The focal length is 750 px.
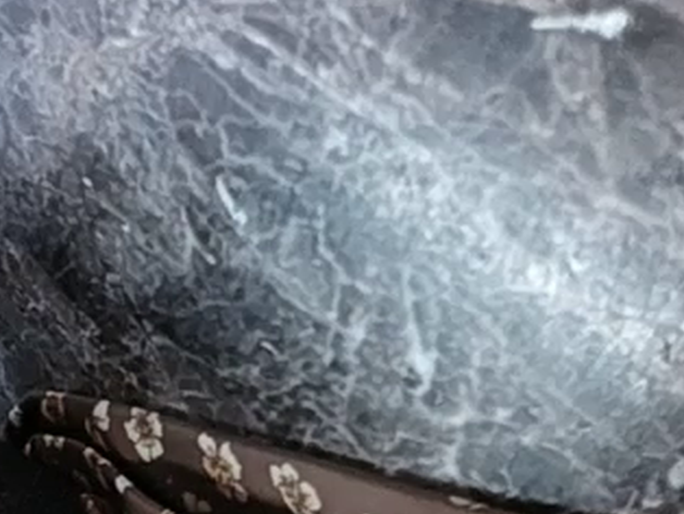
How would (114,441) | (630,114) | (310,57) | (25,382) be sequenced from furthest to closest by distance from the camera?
1. (25,382)
2. (114,441)
3. (310,57)
4. (630,114)

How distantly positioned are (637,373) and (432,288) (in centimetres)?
2.3

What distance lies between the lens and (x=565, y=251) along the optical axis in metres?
0.064

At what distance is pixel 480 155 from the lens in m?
0.067

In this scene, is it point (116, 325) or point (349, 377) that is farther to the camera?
point (116, 325)

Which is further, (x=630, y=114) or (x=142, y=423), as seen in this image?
(x=142, y=423)

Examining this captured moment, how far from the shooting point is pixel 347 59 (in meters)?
0.074

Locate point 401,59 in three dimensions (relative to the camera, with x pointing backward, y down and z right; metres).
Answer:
(-0.070, -0.019, 0.006)

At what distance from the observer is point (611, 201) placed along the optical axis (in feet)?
0.196

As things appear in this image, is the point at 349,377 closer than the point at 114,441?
Yes

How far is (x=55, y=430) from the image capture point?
14.4cm

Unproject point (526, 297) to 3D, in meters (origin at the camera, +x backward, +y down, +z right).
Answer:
(-0.068, 0.004, 0.017)

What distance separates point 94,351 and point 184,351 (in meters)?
0.030

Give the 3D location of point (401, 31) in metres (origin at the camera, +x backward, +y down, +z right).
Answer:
(-0.069, -0.022, 0.005)

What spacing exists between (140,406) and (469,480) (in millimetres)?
67

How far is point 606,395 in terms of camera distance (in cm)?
6.5

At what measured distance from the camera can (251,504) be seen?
0.105 metres

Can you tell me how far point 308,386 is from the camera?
93 millimetres

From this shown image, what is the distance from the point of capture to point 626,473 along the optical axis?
0.066 m

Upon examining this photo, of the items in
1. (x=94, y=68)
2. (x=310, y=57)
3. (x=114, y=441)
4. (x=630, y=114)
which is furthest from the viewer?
(x=114, y=441)

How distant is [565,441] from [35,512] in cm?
10.3

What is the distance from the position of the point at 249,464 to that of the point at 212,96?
0.051 m
